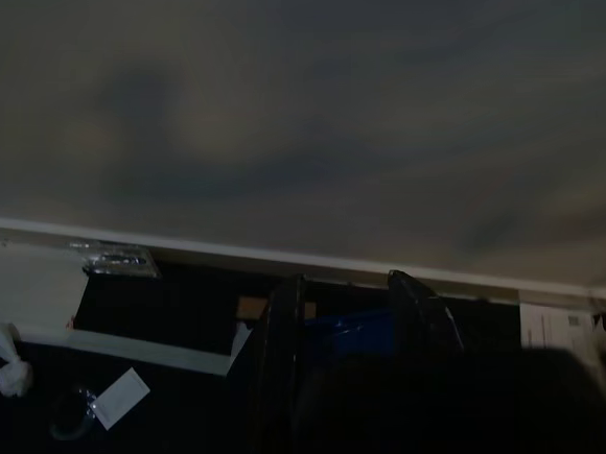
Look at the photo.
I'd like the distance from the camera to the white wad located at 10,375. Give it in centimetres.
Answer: 57.9 centimetres
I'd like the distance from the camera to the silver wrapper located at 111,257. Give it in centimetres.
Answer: 63.8 centimetres
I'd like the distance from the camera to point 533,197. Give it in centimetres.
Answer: 40.8 centimetres
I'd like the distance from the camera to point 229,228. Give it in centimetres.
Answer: 55.5 centimetres
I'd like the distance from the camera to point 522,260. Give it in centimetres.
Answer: 53.5 centimetres
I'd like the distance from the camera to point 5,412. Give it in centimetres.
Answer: 56.8 centimetres
